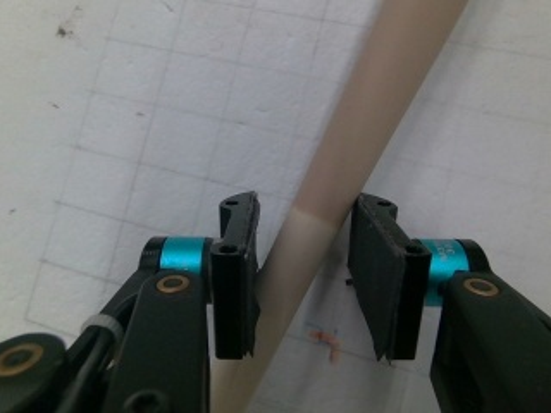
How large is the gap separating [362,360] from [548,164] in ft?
0.258

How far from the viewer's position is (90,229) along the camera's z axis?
121 millimetres

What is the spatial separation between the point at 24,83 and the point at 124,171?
0.051 metres

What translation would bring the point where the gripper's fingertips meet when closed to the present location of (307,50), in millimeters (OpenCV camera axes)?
(3, -58, 7)

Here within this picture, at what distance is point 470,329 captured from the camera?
5.8 cm

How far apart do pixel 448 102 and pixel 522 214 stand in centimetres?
3.9

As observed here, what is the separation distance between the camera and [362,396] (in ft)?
0.352

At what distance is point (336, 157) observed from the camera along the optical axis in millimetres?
91

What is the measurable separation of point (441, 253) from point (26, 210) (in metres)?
0.127

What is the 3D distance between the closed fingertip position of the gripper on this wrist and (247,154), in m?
0.030

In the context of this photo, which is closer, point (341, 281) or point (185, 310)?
point (185, 310)

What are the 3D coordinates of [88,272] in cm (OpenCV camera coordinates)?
(-6.0, 2.1, 11.9)

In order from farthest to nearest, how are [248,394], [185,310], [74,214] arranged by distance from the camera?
[74,214]
[248,394]
[185,310]

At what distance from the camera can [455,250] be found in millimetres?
76

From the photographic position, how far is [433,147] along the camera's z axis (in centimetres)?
11.3

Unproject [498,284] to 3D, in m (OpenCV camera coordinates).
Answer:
(0.040, 0.014, 0.068)

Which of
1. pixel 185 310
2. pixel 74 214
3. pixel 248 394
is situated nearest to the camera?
pixel 185 310

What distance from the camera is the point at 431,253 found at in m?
0.068

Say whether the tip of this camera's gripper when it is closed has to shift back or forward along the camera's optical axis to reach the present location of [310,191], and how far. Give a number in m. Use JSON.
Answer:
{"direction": "back", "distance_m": 0.021}

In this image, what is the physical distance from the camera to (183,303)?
63mm

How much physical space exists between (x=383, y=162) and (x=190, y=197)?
0.200ft

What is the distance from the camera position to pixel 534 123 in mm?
111

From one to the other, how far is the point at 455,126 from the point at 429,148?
0.034 feet

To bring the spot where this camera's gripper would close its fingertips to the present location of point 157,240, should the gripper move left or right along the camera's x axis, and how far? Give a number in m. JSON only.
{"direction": "left", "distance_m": 0.033}

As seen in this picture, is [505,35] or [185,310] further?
[505,35]

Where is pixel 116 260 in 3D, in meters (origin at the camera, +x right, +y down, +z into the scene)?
(-0.051, 0.017, 0.119)
